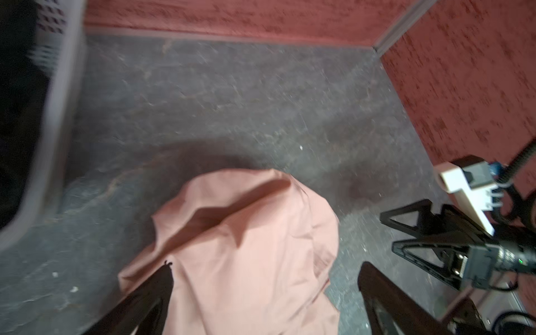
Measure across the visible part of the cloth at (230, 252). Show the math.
Actual size ≈ 27.3 cm
Endpoints: (142, 252), (337, 252)
Size in the image = 337 - 142 = 195 px
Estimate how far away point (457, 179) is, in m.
0.240
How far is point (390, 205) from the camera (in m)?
0.472
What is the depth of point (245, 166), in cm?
36.8
